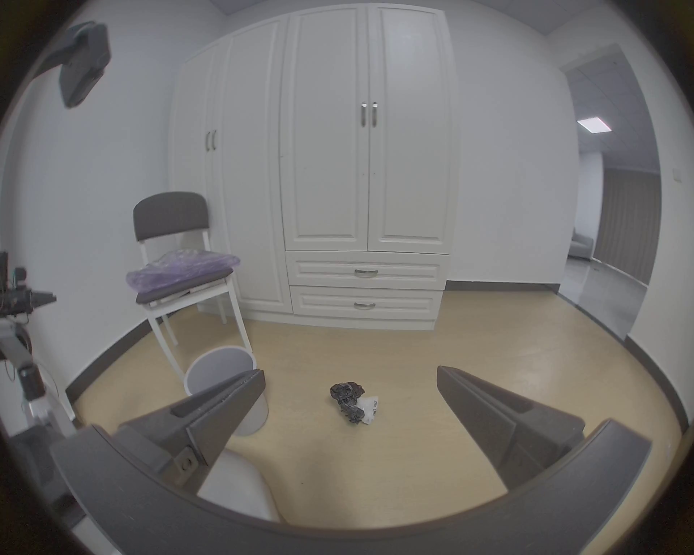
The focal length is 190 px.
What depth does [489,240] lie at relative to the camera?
1.274 metres

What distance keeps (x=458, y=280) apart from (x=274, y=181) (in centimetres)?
149.9

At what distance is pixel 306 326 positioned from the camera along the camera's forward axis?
3.481 feet

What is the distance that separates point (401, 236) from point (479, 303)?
96.4cm

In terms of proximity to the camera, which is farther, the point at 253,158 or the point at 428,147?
the point at 253,158

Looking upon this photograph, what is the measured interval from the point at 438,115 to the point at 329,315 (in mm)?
1098

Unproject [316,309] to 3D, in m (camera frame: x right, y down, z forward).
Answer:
(-0.162, 0.167, 1.002)

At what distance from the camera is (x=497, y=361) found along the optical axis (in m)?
0.717

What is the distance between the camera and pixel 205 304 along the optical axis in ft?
3.625

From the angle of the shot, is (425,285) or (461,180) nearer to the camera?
(425,285)

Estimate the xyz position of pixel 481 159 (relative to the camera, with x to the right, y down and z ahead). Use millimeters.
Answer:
(999, -884, 1062)

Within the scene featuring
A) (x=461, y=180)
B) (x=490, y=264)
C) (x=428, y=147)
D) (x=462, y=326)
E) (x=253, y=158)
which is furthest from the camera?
(x=490, y=264)

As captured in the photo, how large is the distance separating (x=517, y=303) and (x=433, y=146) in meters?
1.399

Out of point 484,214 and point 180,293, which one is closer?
point 180,293

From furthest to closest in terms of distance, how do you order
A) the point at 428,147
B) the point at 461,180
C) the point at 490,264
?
the point at 490,264 > the point at 461,180 > the point at 428,147

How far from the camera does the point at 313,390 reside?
66.1 centimetres

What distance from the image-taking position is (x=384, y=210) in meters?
0.778

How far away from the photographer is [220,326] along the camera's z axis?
40.03 inches

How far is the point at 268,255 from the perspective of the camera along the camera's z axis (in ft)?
2.988

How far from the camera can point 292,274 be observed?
934 millimetres

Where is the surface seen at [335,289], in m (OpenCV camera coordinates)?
(-0.054, 0.055, 0.939)

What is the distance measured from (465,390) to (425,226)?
825 mm

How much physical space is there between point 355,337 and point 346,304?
18.5 centimetres
